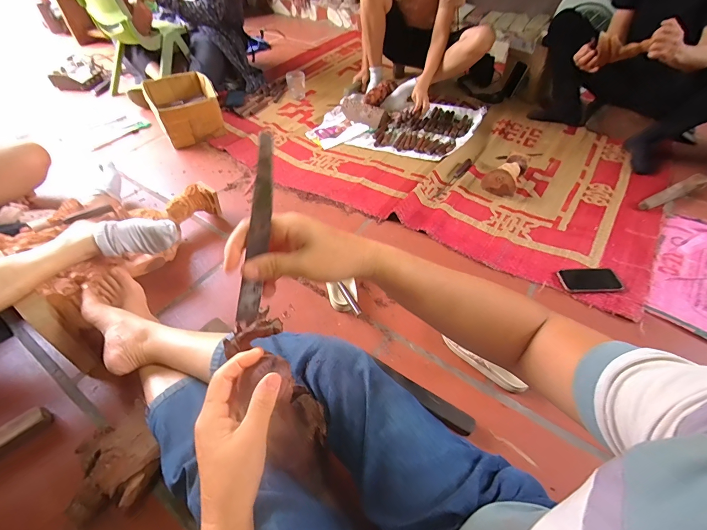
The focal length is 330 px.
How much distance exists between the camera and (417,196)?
109.6 cm

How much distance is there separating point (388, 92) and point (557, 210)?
898 millimetres

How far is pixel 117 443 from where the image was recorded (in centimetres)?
57.8

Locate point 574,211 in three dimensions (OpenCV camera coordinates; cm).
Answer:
(71.2, -17.3, 104.5)

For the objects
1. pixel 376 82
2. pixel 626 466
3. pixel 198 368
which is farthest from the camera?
pixel 376 82

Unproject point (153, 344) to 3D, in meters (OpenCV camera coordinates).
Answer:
(-0.356, 0.142, 0.589)

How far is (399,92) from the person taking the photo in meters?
1.494

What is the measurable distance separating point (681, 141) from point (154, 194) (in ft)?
6.381

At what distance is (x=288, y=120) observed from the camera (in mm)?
1477

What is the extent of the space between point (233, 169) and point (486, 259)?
3.101 ft

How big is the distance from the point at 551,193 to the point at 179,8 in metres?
1.732

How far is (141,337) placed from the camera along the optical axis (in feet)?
1.956

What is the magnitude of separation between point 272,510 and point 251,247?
341 millimetres

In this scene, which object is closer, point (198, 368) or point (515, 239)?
point (198, 368)

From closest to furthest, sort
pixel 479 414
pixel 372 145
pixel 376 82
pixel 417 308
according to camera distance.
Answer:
pixel 417 308 → pixel 479 414 → pixel 372 145 → pixel 376 82

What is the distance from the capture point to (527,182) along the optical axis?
114.1cm

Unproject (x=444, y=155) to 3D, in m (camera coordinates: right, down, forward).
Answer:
(0.343, -0.413, 1.232)

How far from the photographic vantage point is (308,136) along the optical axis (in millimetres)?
1380

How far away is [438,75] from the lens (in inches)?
55.12

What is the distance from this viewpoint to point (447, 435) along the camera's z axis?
46.4cm

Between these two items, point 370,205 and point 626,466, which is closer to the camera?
point 626,466

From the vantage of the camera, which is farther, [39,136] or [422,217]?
[39,136]

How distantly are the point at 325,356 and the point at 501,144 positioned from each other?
1.221m
